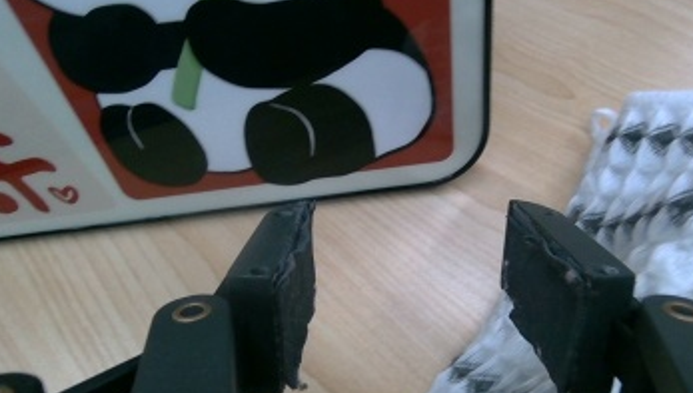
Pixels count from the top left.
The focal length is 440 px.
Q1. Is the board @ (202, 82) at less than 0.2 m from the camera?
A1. yes

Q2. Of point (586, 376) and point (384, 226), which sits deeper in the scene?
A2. point (384, 226)

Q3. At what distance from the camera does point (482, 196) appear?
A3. about 0.182 m

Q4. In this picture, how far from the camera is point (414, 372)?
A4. about 0.156 m

